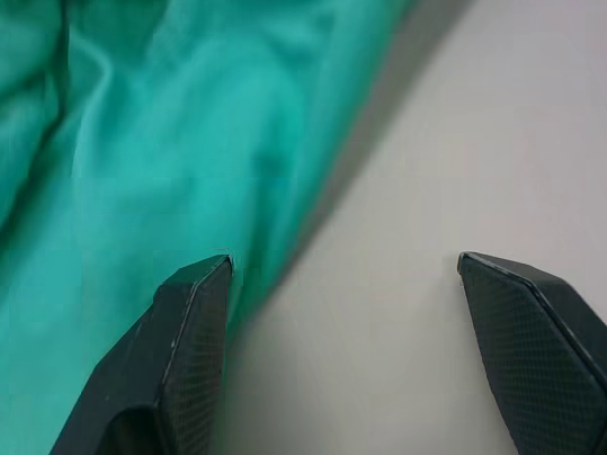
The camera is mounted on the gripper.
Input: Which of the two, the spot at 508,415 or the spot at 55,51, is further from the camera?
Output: The spot at 55,51.
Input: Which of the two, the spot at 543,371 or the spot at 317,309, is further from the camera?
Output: The spot at 317,309.
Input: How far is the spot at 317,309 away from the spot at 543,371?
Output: 2.1 inches.
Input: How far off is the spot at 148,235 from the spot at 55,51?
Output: 3.4 inches.
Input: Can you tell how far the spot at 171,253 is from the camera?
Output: 4.1 inches.
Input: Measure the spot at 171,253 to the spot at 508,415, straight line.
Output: 3.1 inches.
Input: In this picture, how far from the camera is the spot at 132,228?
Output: 4.2 inches.
